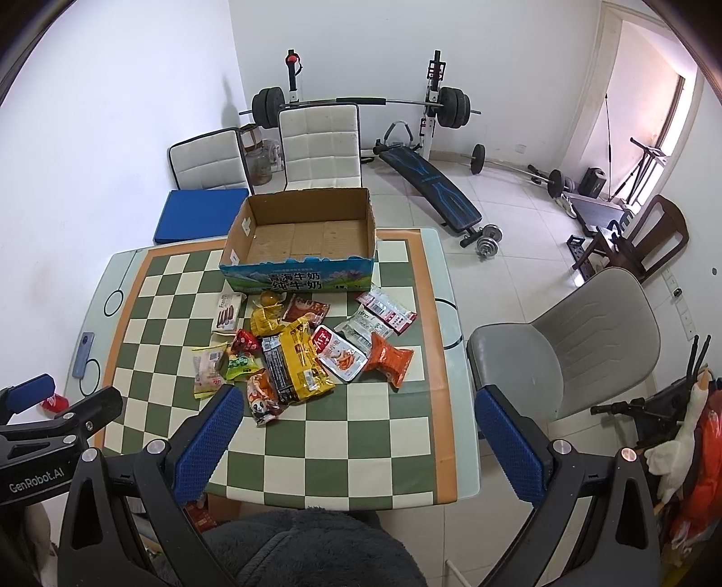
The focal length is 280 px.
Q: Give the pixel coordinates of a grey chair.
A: (564, 357)
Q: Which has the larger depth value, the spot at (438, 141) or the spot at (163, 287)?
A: spot at (438, 141)
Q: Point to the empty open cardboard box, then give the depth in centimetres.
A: (302, 239), 69.9 cm
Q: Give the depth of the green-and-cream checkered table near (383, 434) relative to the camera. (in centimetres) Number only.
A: 46.4
